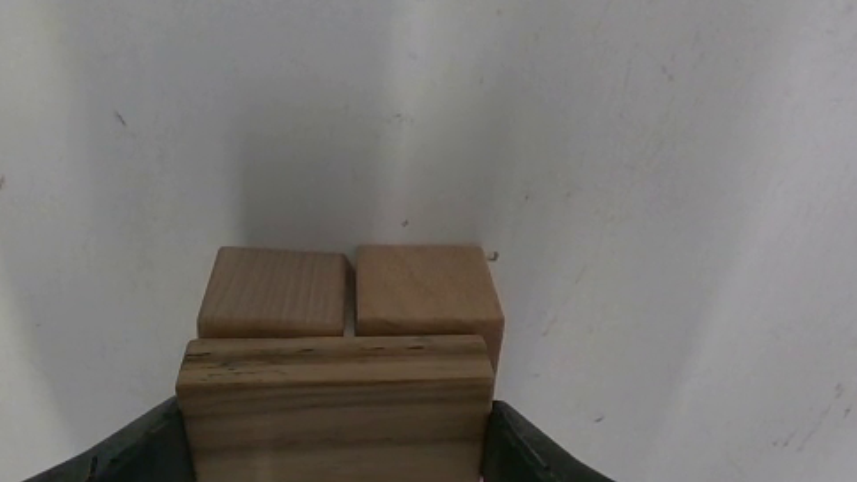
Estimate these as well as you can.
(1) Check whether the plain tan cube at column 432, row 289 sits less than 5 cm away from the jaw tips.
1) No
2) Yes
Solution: 2
